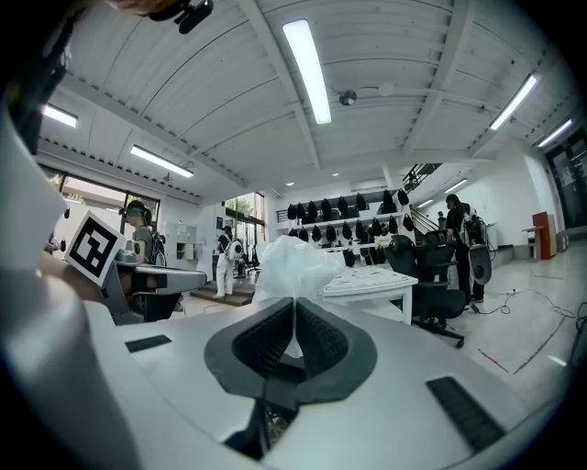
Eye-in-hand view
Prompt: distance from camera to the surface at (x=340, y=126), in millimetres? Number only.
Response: 1829

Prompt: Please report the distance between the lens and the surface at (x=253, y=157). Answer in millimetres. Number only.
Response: 2512

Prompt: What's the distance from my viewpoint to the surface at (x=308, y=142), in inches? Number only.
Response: 80.4

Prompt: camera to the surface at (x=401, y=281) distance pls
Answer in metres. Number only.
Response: 0.670

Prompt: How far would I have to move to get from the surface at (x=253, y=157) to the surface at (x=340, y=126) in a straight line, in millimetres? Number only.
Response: 1689

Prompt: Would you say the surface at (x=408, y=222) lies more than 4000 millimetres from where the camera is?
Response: no

